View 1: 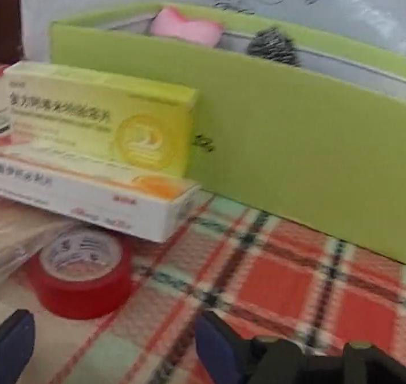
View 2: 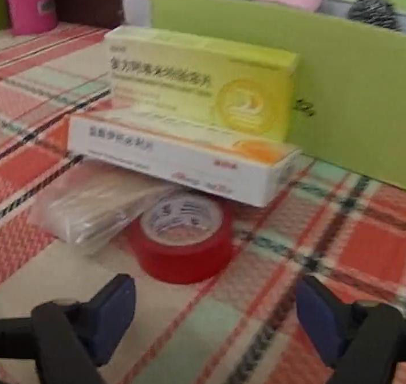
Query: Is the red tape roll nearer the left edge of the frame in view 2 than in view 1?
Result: no
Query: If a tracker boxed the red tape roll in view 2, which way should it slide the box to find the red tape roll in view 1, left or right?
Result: left
